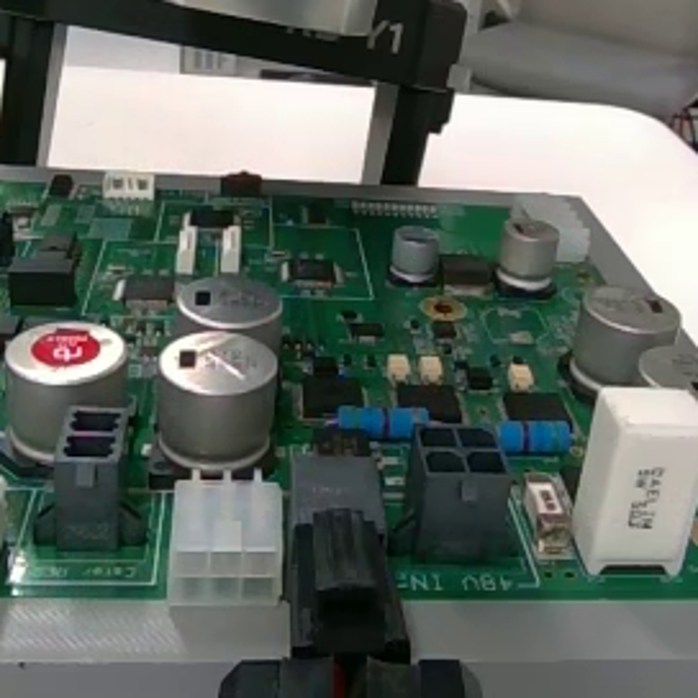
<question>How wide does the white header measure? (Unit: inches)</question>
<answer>0.5 inches</answer>
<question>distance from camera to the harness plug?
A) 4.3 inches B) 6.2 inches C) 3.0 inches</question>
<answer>A)</answer>
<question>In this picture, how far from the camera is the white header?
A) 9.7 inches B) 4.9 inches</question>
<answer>B)</answer>
